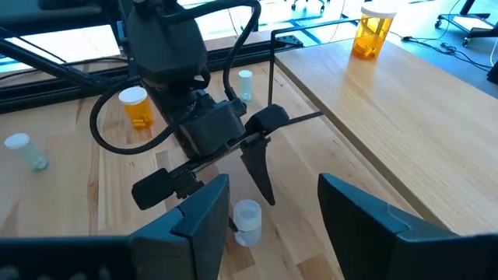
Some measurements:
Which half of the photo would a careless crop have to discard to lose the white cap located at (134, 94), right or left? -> left
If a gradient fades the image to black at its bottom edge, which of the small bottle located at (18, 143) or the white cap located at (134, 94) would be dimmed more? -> the small bottle
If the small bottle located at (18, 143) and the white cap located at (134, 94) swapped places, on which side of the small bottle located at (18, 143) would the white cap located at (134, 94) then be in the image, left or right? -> left
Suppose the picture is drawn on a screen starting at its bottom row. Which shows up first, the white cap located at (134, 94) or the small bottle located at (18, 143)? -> the small bottle
